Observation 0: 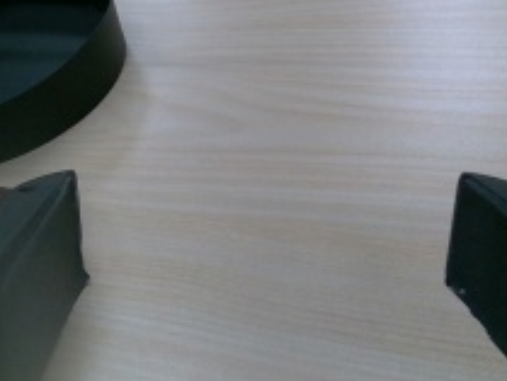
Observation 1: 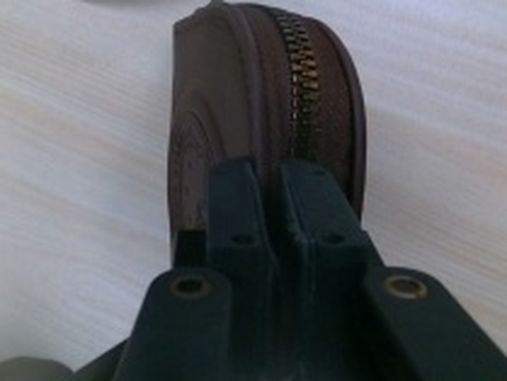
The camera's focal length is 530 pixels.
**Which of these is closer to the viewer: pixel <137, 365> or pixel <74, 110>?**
Pixel <137, 365>.

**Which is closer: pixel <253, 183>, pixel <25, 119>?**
Pixel <253, 183>.

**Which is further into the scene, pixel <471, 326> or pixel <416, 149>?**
Pixel <416, 149>.

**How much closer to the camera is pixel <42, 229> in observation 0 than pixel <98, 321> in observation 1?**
0.138m.

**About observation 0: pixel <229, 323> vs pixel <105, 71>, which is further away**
Pixel <105, 71>.

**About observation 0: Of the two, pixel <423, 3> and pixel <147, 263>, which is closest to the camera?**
Pixel <147, 263>.

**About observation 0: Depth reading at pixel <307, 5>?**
0.294m.

